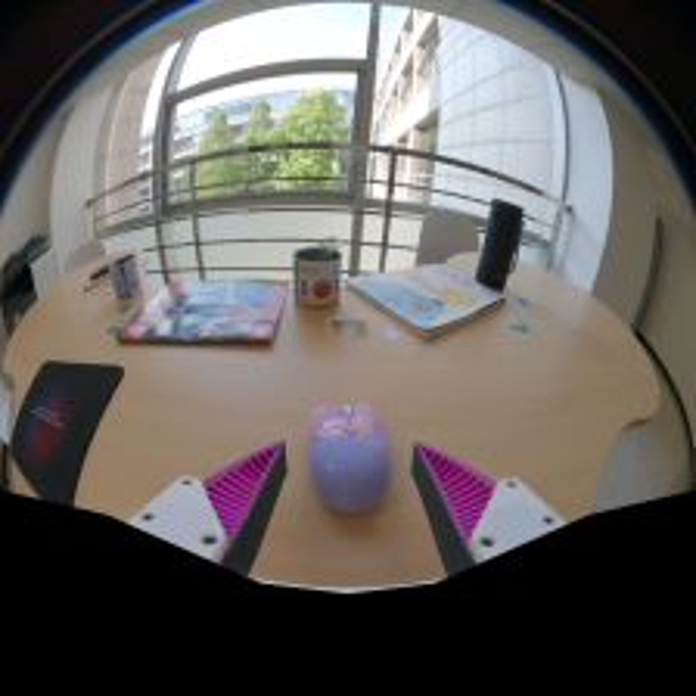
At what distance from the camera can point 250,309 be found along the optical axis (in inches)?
15.68

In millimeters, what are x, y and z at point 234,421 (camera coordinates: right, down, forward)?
(-110, 71, 241)

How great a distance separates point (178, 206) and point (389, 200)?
1528 mm

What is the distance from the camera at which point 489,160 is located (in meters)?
1.533

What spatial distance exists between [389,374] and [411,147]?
162.3 centimetres

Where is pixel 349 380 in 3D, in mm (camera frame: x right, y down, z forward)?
(1, 37, 298)

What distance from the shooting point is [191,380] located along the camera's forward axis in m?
0.275

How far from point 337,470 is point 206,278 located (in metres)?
2.012

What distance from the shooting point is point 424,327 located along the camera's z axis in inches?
14.92

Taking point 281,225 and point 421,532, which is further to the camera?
point 281,225

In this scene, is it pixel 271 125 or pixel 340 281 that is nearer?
pixel 340 281

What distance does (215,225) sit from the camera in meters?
1.581

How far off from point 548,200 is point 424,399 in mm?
2013

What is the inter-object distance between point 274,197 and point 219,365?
1.606 metres

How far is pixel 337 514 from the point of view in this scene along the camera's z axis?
178 mm

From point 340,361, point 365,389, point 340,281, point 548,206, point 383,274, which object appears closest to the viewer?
point 365,389

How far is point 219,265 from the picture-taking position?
1.750m

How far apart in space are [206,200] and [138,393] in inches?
70.56

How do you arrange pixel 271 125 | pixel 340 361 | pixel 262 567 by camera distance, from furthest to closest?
pixel 271 125
pixel 340 361
pixel 262 567

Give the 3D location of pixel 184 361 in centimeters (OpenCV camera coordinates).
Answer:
(-20.7, 1.9, 29.9)

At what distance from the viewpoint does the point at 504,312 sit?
477mm

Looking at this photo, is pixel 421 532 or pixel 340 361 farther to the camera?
pixel 340 361

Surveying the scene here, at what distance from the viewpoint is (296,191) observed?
1.511m
